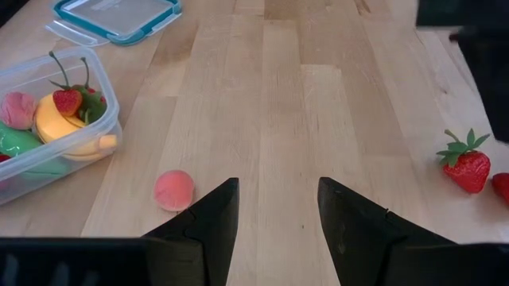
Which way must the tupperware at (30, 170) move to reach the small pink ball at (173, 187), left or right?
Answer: right
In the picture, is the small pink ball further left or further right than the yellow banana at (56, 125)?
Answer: right
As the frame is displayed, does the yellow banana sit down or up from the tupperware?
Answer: up
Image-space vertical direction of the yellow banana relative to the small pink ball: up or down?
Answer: up
